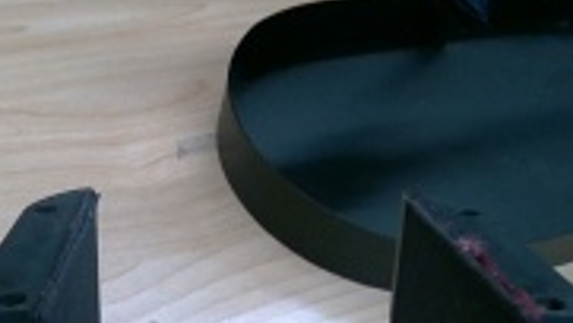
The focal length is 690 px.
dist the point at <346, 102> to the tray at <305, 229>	10 centimetres
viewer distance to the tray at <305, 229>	26 centimetres
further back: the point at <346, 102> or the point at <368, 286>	the point at <346, 102>
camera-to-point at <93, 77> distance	31 centimetres
